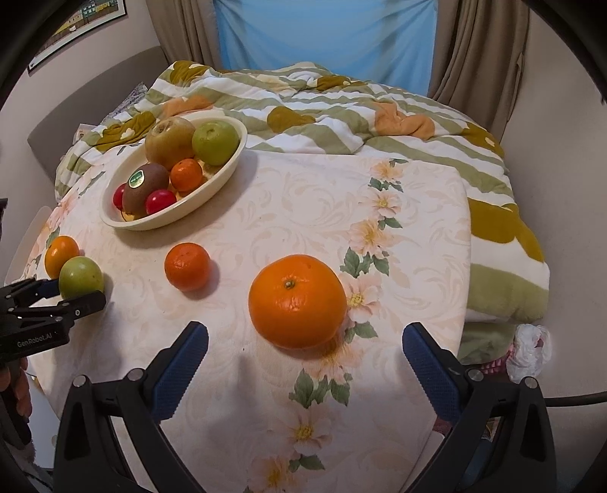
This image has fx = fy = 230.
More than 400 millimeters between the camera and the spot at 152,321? No
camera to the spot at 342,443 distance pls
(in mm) 111
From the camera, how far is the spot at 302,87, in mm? 799
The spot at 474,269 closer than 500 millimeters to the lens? Yes
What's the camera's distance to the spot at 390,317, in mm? 153
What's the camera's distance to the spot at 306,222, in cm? 19.9
